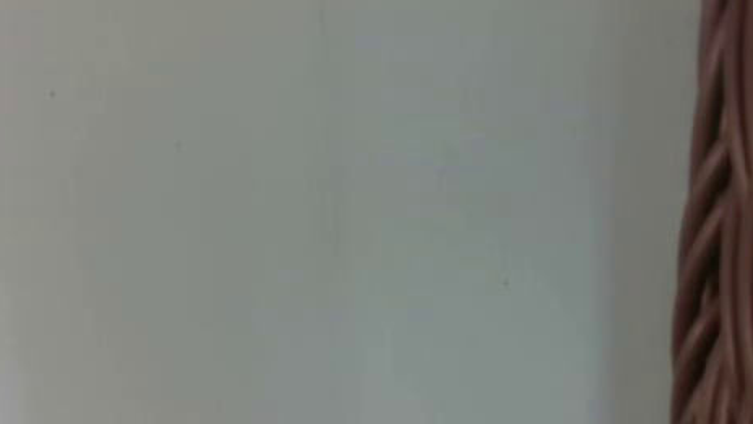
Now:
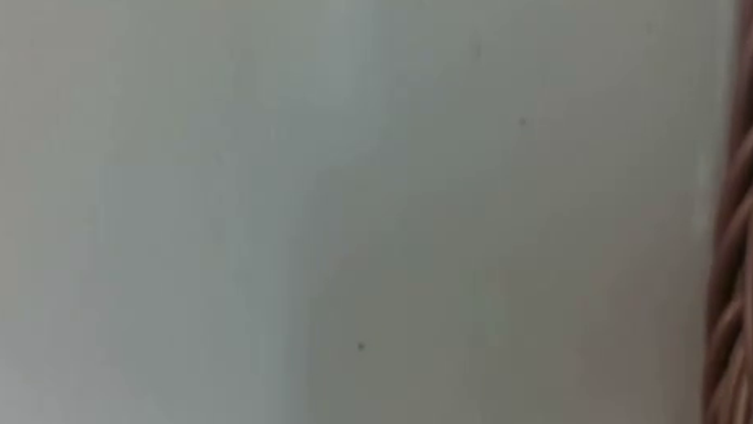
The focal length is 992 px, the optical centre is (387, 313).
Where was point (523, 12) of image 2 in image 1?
out of view
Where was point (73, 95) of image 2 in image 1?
out of view
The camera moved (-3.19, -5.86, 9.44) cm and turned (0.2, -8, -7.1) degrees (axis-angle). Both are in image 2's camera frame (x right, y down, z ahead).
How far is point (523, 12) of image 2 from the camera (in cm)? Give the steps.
Match in image 1: out of view, so can't triangulate
Depth by eye ≈ 13.1 cm
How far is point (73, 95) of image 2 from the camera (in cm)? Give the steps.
Match in image 1: out of view, so can't triangulate
Depth by eye ≈ 12.4 cm
